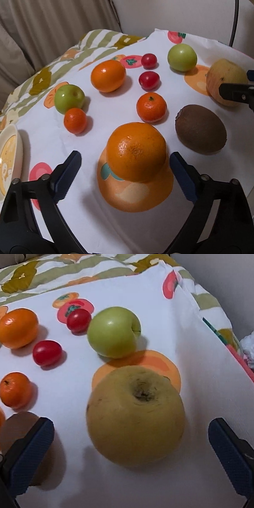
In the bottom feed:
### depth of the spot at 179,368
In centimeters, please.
18.6 cm

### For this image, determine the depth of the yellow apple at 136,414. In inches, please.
4.0 in

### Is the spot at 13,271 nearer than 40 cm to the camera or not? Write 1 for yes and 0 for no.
0

